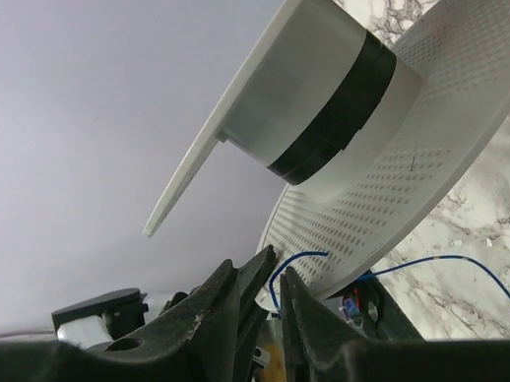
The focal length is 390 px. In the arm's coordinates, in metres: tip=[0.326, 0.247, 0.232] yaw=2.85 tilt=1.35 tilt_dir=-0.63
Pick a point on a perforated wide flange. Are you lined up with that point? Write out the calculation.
Perforated wide flange: pixel (476, 46)
Where the gripper would land if it went straight down: right of the picture
Gap right in the picture ≈ -0.017 m
Gap up in the picture ≈ 0.075 m
Picture right, in the arm's axes = (cos(yaw), sin(yaw)) = (cos(2.85), sin(2.85)) = (-0.958, 0.287)
Picture up, in the arm's axes = (-sin(yaw), cos(yaw)) = (-0.287, -0.958)
Move = gap right · picture right + gap up · picture up = -0.017 · (-0.958, 0.287) + 0.075 · (-0.287, -0.958) = (-0.005, -0.077) m
New position = tip + move = (0.326, 0.247) + (-0.005, -0.077) = (0.321, 0.170) m
Length of the move = √((-0.005)² + (-0.077)²) = 0.077 m
Lined up (within 0.02 m)? 0.077 ≥ 0.02, so no
